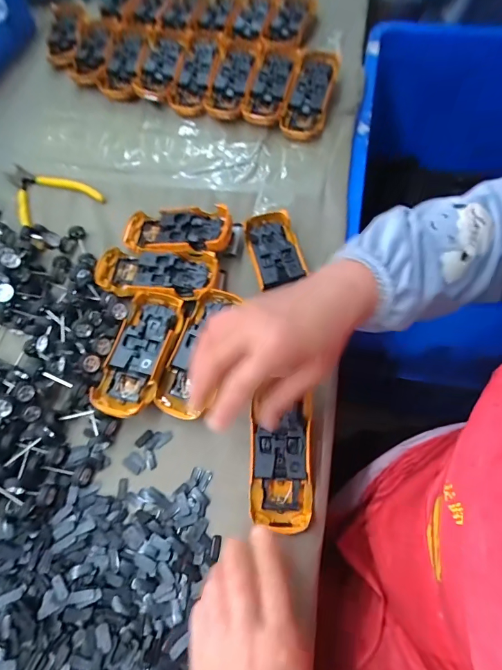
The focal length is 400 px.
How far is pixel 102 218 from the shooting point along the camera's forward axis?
496mm

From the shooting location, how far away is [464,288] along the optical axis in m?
0.331

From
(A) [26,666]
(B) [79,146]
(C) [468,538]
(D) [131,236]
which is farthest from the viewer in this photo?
(B) [79,146]

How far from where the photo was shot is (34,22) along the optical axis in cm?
66.0

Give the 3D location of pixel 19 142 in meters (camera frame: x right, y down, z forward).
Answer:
(-0.318, -0.264, 0.545)

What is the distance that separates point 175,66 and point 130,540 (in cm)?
59.8

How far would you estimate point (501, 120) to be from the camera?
87.7 cm

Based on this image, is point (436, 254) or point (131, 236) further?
point (131, 236)

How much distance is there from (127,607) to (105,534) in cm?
5.9

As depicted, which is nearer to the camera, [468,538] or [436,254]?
[468,538]

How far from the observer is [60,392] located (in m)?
0.394

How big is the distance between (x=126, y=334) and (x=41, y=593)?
0.229 meters

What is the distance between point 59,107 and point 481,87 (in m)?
0.777

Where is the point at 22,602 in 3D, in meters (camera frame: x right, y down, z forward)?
(-0.185, 0.216, 0.321)

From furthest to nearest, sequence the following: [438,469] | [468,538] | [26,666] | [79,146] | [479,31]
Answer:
[479,31]
[79,146]
[438,469]
[26,666]
[468,538]

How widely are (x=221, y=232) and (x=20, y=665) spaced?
0.420 meters

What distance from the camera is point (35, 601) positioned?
1.064 feet

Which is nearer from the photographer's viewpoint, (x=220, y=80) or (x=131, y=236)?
(x=131, y=236)

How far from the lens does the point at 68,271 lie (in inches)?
17.91

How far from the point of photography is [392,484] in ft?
1.588

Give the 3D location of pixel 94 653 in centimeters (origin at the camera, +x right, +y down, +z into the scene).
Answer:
(-12.3, 25.0, 31.1)

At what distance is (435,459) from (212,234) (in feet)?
1.141

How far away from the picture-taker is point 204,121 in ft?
1.790
